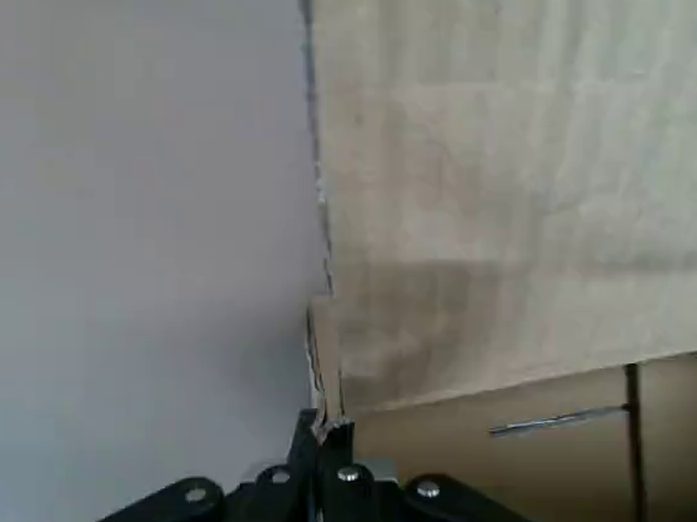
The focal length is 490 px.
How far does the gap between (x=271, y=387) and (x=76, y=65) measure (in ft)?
0.859

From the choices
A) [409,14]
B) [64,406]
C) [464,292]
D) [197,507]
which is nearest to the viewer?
[197,507]

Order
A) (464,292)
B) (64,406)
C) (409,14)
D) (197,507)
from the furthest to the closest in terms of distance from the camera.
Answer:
(64,406) > (464,292) > (409,14) > (197,507)

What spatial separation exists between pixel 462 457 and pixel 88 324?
273 mm

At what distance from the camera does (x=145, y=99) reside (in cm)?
33.1

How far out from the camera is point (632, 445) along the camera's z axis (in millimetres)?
302

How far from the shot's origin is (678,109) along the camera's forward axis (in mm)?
175

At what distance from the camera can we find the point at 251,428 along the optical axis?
36.5 cm

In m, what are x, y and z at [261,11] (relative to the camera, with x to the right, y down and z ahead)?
(-0.059, -0.169, 0.327)

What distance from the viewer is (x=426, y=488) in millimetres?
101

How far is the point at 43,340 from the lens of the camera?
35.0cm

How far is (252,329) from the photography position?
14.00 inches

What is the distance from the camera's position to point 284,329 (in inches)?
14.04

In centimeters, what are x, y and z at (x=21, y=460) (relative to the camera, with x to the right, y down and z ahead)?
(-24.3, 14.8, 36.1)

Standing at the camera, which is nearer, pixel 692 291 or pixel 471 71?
pixel 471 71

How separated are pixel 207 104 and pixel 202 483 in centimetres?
28.4

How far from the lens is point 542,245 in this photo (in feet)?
0.618

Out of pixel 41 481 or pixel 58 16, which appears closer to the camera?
pixel 58 16

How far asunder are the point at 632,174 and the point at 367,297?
0.113 m

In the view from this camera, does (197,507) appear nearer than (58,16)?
Yes

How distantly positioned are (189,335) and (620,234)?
0.285m

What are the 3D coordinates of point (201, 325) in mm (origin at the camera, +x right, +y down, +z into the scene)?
(-107, 47, 354)

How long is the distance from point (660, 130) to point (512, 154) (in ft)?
0.194
